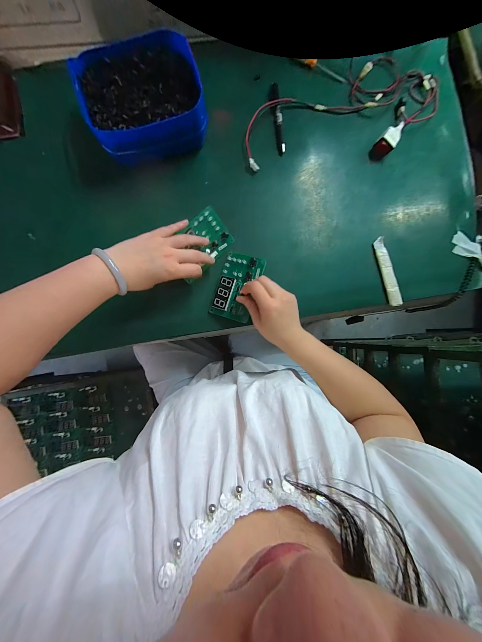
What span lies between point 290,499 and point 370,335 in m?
1.337

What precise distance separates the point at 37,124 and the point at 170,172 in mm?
239

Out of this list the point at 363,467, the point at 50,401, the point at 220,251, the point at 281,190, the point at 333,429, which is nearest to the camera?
the point at 363,467

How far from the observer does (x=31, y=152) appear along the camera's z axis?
397 mm

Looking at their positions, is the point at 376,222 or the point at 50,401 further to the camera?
the point at 50,401

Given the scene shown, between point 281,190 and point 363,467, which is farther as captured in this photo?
point 281,190

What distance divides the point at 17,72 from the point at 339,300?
2.464ft

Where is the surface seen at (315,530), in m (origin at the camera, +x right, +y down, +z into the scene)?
(0.059, 0.168, 0.169)

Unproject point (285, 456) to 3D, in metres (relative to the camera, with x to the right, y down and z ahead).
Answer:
(0.046, 0.140, 0.218)

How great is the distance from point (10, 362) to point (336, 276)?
0.482m

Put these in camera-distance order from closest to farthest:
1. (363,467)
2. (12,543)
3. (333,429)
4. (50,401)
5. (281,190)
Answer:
1. (12,543)
2. (363,467)
3. (333,429)
4. (281,190)
5. (50,401)

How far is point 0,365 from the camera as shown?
0.696 ft

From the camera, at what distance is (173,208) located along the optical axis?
1.795 ft

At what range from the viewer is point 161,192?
1.707 feet

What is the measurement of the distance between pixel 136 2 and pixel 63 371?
1310 millimetres

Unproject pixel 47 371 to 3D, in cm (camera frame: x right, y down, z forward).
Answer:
(-95.4, 24.8, 104.3)

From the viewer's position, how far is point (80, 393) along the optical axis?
0.812 meters

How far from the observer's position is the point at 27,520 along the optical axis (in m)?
0.150

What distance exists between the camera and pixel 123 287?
28.4 centimetres

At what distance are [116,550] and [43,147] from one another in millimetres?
619

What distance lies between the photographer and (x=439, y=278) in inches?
16.85

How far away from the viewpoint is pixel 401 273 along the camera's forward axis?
0.423 m
